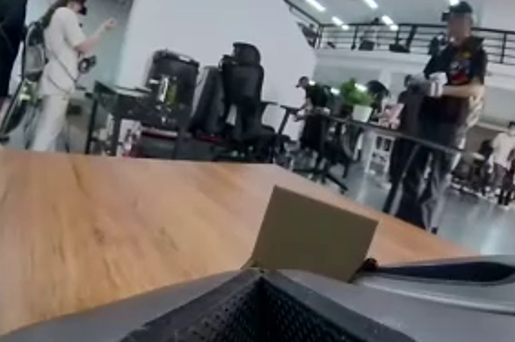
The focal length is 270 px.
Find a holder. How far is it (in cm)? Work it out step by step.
Location: (310, 230)
Edges: (261, 226), (365, 256)
Apparent size = sqrt((365 - 261)^2 + (256 - 226)^2) = 108 px
True size: about 7.7 cm
Distance = focal length * true size / apparent size = 270 * 7.7 / 108 = 19.2 cm
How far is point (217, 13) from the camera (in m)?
3.59
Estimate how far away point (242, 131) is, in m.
2.12
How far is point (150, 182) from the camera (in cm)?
56.1
